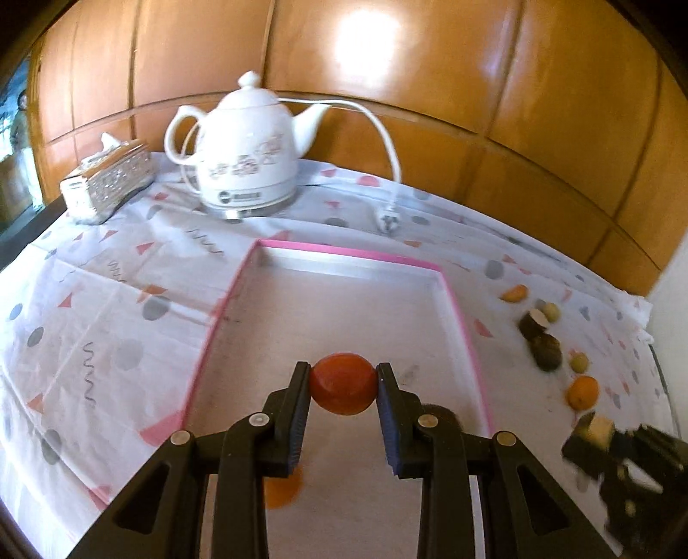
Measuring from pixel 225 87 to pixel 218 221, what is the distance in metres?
0.29

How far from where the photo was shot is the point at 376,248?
278mm

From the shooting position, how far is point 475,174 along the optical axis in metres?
0.38

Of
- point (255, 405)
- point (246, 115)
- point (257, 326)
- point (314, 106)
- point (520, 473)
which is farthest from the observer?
point (314, 106)

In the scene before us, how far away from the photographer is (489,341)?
23.0cm

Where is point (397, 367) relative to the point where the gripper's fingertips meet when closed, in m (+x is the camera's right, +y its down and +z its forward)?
(0.043, 0.016, 0.061)

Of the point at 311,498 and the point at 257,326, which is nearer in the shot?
the point at 311,498

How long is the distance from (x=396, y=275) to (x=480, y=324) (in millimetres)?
103

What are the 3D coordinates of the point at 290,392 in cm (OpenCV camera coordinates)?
(-1.9, 3.4, 9.2)

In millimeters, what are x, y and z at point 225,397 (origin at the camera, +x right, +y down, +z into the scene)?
(-76, 64, 152)

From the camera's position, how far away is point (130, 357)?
157 mm

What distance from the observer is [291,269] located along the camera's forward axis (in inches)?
9.76

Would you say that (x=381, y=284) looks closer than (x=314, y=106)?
Yes

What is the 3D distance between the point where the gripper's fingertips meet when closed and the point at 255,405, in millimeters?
68

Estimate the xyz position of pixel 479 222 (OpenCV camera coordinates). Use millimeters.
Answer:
(243, -135, 405)

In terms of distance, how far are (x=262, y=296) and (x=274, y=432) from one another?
15.9 cm

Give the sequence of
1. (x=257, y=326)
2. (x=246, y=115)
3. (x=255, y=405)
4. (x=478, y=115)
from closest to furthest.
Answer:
(x=255, y=405) → (x=257, y=326) → (x=246, y=115) → (x=478, y=115)

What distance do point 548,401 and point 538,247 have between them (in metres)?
0.35

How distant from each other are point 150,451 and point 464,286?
12.93 inches

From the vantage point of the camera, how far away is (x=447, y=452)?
0.199 feet

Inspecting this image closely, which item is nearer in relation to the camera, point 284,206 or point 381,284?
point 381,284

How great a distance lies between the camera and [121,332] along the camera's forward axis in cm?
16.9

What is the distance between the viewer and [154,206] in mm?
305

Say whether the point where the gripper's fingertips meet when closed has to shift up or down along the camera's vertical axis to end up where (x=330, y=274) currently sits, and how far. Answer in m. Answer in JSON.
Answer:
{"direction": "up", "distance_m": 0.058}

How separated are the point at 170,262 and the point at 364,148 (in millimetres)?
341

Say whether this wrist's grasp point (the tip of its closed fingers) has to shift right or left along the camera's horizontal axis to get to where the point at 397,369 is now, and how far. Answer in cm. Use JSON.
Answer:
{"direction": "right", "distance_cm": 4.2}

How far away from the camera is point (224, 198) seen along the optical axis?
0.29 meters
